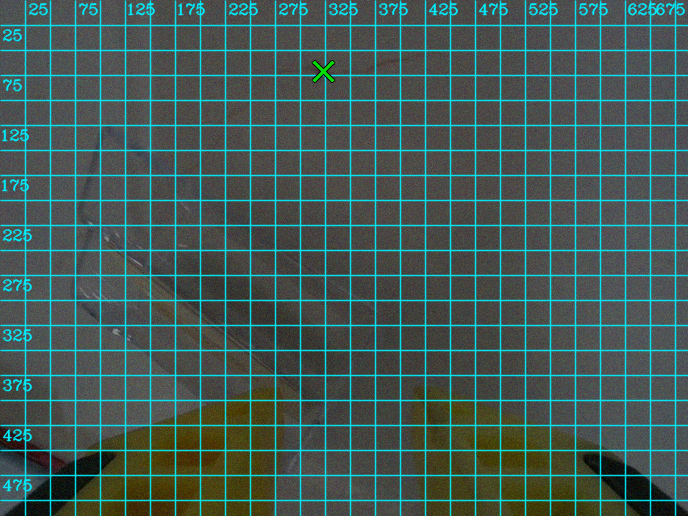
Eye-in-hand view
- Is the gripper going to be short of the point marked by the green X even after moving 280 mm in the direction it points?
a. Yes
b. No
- b
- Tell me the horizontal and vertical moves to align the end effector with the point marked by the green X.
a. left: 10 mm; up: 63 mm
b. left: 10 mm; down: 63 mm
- a
